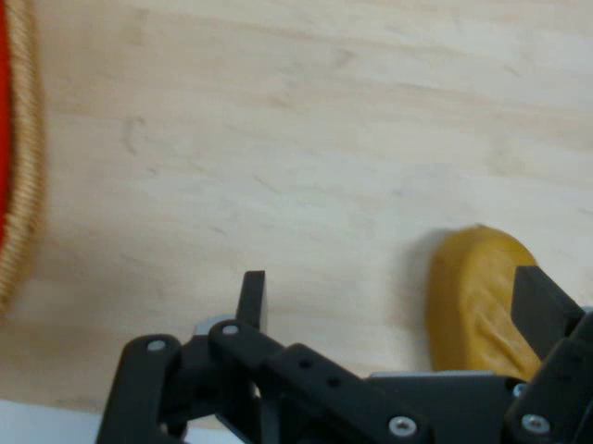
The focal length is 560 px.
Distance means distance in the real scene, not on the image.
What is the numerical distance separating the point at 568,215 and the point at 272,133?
180 millimetres

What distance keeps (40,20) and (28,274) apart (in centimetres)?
15.0

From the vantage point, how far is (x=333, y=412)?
0.099 metres

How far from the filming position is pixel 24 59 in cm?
25.2

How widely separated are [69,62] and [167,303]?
6.03 inches

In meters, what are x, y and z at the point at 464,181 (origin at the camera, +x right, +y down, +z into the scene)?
(0.099, -0.023, 0.333)

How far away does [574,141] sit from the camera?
339mm

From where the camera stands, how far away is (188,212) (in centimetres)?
32.3

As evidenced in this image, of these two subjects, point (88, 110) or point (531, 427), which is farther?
point (88, 110)

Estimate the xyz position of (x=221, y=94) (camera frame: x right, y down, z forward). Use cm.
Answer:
(-4.5, -7.5, 33.3)

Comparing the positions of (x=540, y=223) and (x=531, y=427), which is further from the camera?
(x=540, y=223)

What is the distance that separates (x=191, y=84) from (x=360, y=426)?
0.275 meters

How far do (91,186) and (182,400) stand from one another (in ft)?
0.725

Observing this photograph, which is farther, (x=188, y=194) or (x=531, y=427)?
(x=188, y=194)

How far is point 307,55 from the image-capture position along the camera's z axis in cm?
33.9

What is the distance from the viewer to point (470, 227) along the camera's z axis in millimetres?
329

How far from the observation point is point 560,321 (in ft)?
0.495

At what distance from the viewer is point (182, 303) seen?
315 millimetres

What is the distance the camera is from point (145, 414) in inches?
4.09

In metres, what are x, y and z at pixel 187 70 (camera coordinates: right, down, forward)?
(-0.065, -0.090, 0.334)
